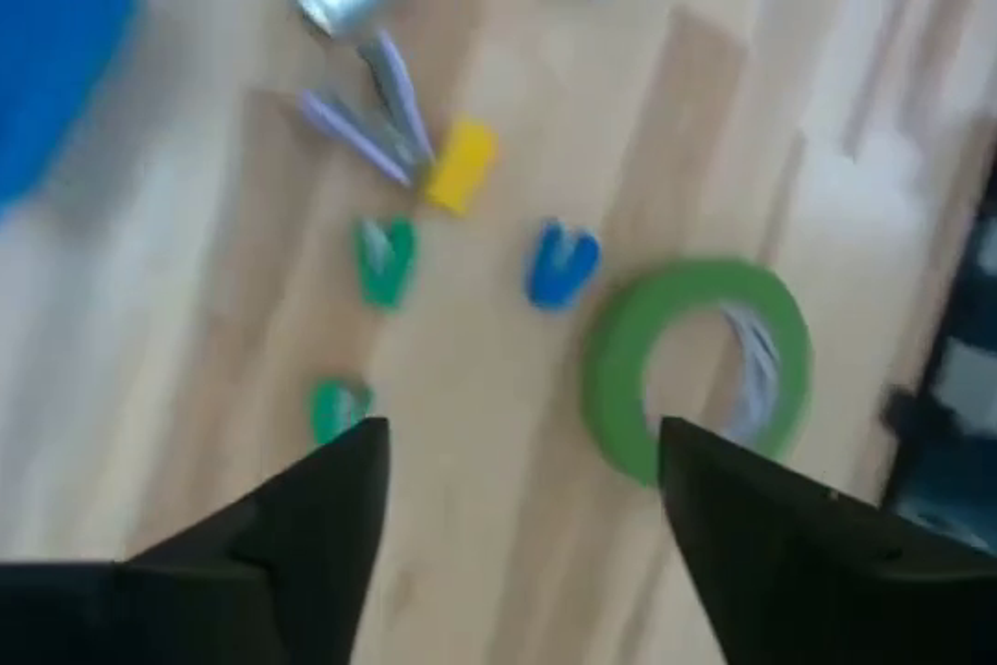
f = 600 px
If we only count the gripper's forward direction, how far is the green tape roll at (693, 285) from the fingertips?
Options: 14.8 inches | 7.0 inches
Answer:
7.0 inches
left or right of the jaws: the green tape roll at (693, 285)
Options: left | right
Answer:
right
